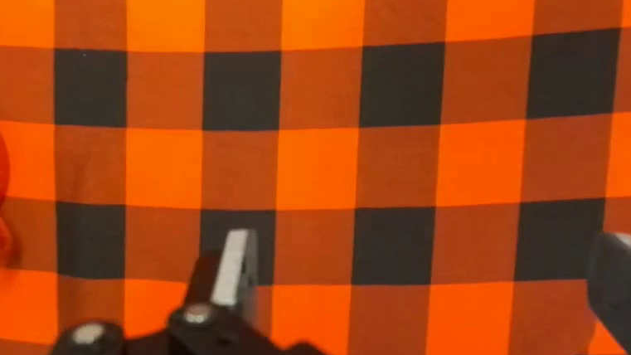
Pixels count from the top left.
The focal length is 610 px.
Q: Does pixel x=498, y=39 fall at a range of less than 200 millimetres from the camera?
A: nope
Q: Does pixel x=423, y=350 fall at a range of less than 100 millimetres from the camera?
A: nope
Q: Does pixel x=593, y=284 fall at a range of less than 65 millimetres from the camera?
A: nope
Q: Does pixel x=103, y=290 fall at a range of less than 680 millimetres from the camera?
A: yep
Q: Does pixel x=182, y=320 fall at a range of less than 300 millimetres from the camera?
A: yep
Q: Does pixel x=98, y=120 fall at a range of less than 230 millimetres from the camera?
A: nope
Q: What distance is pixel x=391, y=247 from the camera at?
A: approximately 313 millimetres
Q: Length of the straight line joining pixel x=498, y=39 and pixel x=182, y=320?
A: approximately 234 millimetres
